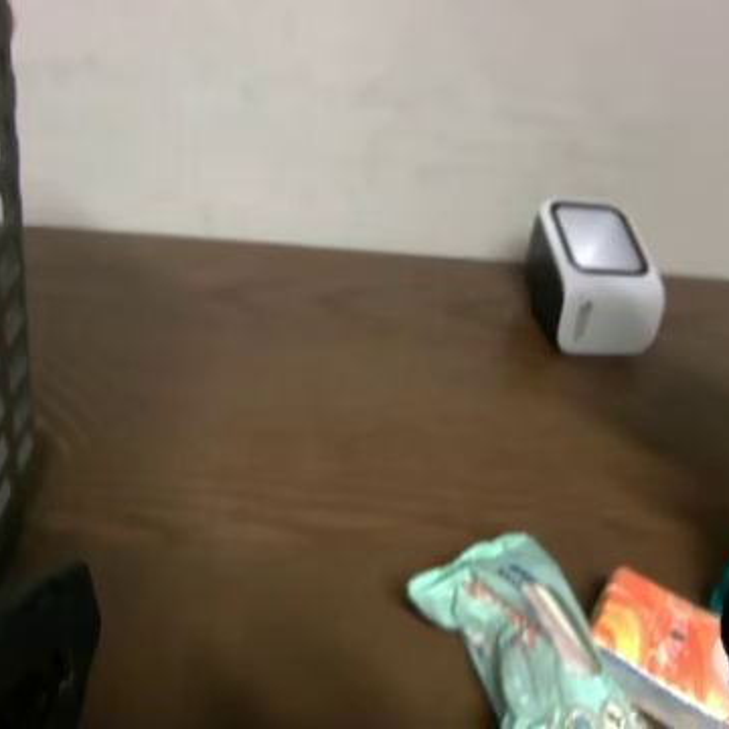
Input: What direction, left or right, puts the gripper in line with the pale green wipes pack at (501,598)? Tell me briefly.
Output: Right, I think.
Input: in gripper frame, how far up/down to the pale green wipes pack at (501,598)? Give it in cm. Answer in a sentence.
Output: The gripper should go 14.2 centimetres down.
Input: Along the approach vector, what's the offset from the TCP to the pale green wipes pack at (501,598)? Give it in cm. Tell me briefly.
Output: Roughly 13.9 centimetres ahead of the tips.
